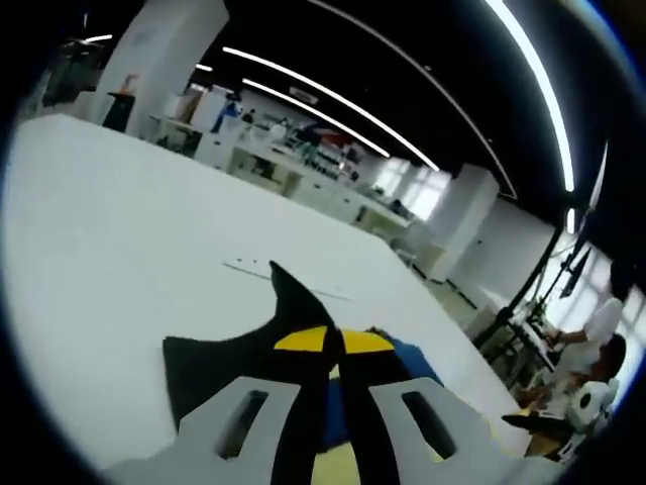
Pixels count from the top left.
[request] Give me the range from the camera to point (336,94).
[reply] approximately 4.2 meters
[request] Which one's further back, point (397,163) or point (305,264)?
[reply] point (397,163)
[request] How far from the camera would you say point (258,349) is?
[reply] approximately 0.2 meters
[request] Of point (208,276) and point (346,128), which sits deeper in the scene?
[reply] point (346,128)
[request] Distance between point (383,234) and point (305,264) please
[reply] approximately 2.2 meters
[request] Please give distance of point (397,163) from point (258,349).
[reply] approximately 6.6 meters
[request] From this vantage point, how far off is point (383,234)?
[reply] approximately 2.6 meters
[request] How long would a straight line from point (208,276) to point (346,128) be?
[reply] approximately 6.6 meters
